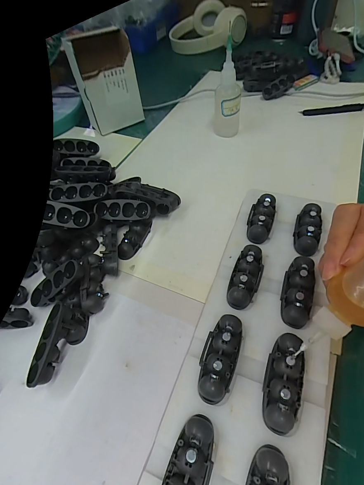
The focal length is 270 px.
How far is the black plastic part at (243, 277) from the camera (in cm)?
23.5
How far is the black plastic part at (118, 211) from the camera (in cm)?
29.9
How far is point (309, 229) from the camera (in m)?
0.254
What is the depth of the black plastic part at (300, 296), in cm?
22.2
